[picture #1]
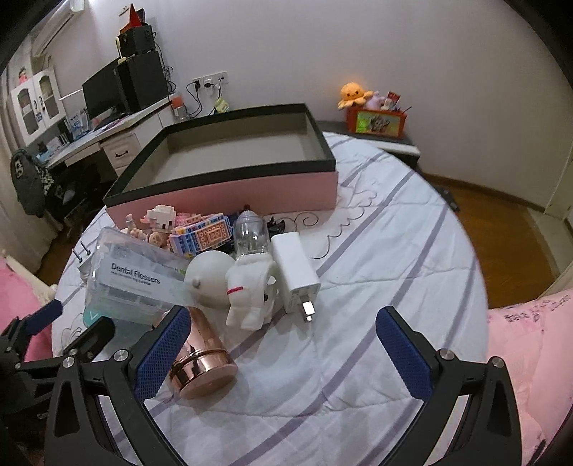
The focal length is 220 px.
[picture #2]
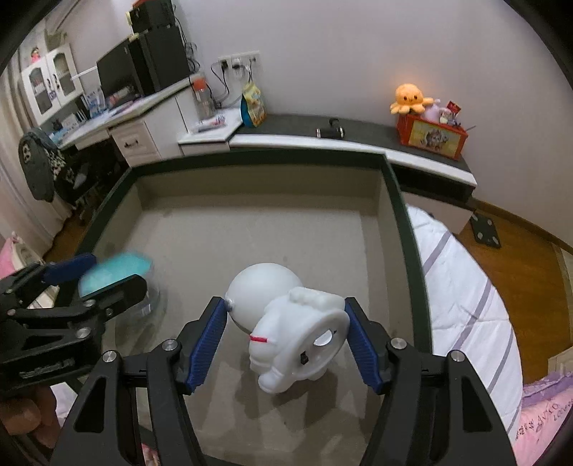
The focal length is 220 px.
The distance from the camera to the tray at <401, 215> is 137 mm.
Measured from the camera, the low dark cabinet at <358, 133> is 897 mm away.
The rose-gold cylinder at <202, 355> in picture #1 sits 113 mm from the camera.
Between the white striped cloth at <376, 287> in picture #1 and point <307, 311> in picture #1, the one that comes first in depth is point <307, 311> in picture #1.
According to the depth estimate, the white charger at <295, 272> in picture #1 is 148 mm from the camera.
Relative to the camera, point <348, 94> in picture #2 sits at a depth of 897 mm.
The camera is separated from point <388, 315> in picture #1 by 92 mm.
